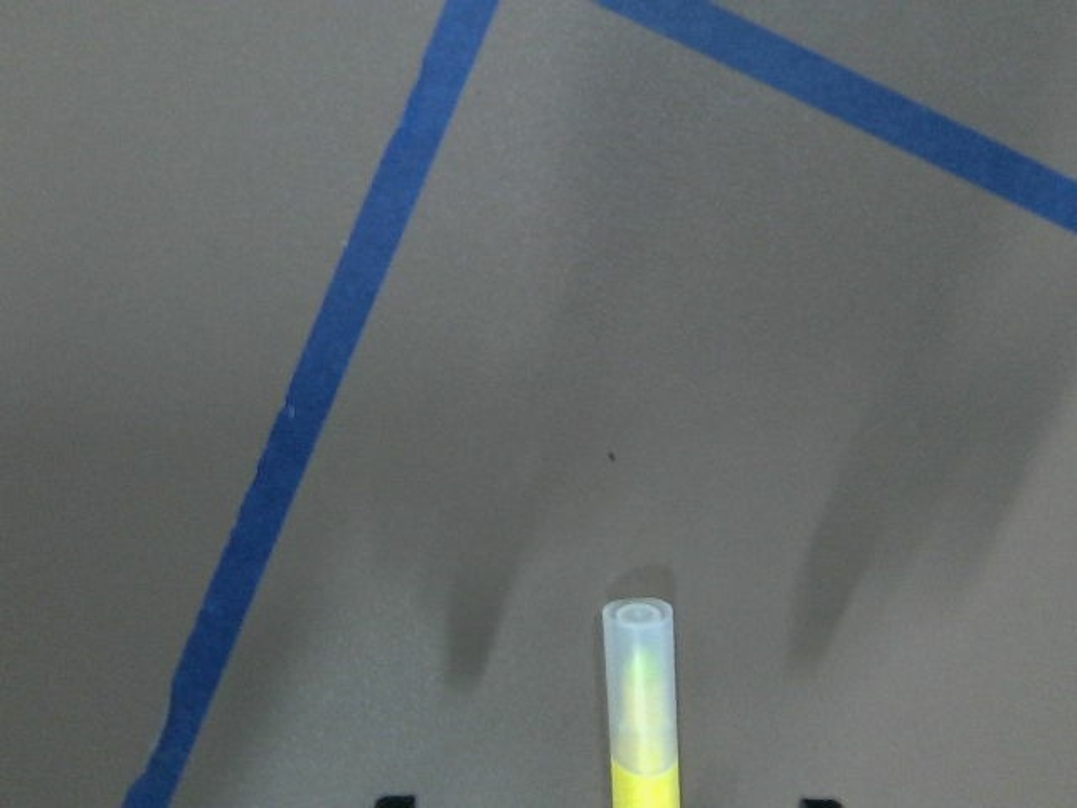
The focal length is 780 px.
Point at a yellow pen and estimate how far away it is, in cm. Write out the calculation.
Pixel: (636, 627)
Edges: (607, 704), (675, 702)
Apparent span = √((675 − 607)² + (704 − 702)²) = 68 px
Physical span ≈ 1.5 cm
Distance = focal length × physical span ÷ apparent span = 780 × 1.5 ÷ 68 = 17.2 cm
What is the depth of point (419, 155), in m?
0.17
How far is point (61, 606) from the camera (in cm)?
17.6
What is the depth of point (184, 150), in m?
0.16
